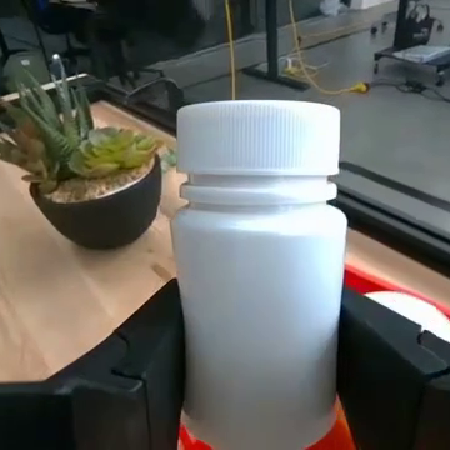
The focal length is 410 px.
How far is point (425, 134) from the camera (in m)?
2.265
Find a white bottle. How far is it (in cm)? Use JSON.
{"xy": [259, 231], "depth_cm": 7.2}
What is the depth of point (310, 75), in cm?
316.3
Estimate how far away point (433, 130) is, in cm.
229.6
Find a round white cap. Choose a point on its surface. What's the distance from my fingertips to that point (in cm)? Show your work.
Where the fingertips would meet: pixel (263, 293), depth ≈ 10.9 cm
Round white cap: pixel (245, 136), depth ≈ 7.2 cm
Forward = object depth - fingertip depth = 7.2 - 10.9 = -3.7 cm
Right of the fingertips ≈ -0.7 cm
Down from the fingertips ≈ -3.4 cm
Distance = √(forward² + right² + down²) = √((-3.7)² + (-0.7)² + (-3.4)²) = 5.1 cm
